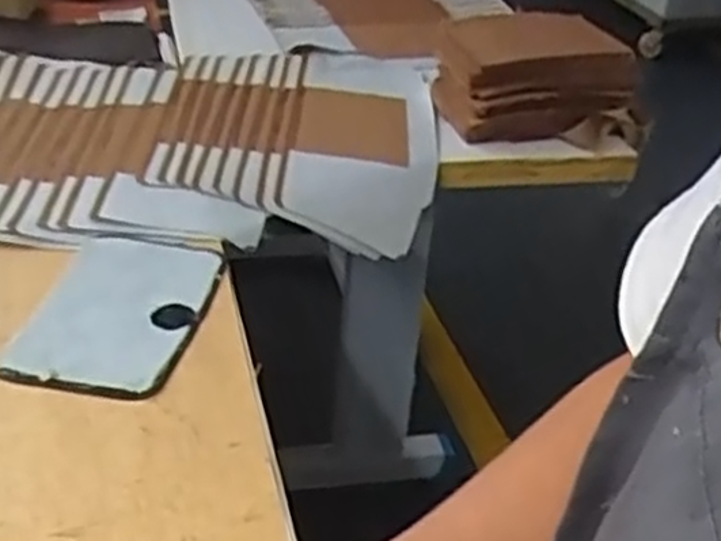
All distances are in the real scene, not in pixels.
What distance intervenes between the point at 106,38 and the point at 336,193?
465 millimetres

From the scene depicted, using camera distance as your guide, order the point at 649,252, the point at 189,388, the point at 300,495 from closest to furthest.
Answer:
the point at 649,252
the point at 189,388
the point at 300,495

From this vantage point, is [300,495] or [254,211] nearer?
[254,211]

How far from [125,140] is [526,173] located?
474 millimetres

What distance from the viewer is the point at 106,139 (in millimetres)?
1107

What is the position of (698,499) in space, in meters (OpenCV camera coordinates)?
(0.067, 0.046, 0.194)

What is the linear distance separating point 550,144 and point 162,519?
0.70 metres

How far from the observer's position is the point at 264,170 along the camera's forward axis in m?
1.05

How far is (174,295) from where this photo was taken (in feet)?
2.81

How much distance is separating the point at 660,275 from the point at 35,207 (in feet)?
2.40

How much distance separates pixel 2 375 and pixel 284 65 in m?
0.66

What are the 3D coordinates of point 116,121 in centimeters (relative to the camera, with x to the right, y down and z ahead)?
(-28.3, -17.2, 112.3)

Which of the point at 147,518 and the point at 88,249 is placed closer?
the point at 147,518

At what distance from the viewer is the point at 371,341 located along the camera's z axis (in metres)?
1.50

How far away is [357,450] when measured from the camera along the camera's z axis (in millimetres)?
1577

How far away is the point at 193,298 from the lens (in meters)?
0.86

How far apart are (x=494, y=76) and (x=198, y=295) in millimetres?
452

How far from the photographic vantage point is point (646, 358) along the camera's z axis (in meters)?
0.24

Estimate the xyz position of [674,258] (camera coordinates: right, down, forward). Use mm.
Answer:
(110, -4, 340)

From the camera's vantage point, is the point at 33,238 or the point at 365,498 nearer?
the point at 33,238

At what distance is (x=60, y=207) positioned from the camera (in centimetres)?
94.3

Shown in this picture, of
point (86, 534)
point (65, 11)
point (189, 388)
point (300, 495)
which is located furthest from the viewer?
point (300, 495)

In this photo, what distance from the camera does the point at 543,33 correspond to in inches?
44.49
